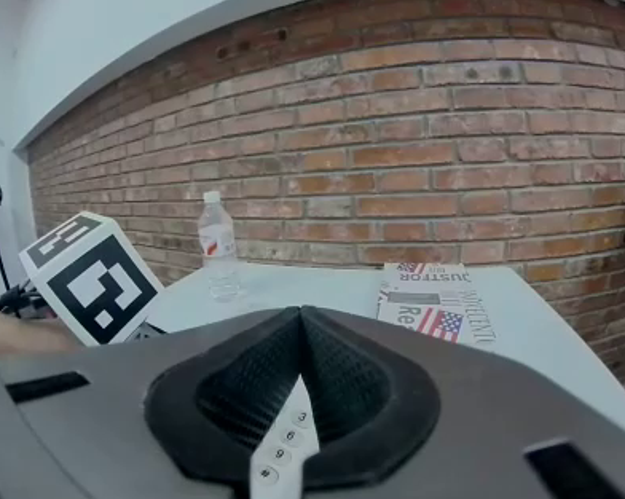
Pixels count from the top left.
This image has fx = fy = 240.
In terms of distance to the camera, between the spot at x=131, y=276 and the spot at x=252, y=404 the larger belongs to the spot at x=131, y=276.
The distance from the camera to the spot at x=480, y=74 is 384 mm.
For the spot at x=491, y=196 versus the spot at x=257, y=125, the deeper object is the spot at x=257, y=125.
